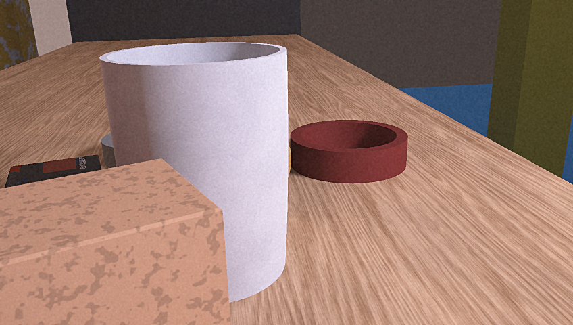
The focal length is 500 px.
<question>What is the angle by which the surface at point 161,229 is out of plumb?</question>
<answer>1 degree</answer>
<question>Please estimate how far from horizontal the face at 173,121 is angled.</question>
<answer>89 degrees</answer>
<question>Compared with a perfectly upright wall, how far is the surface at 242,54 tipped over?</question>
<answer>0 degrees</answer>
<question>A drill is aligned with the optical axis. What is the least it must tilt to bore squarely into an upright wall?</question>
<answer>19 degrees</answer>
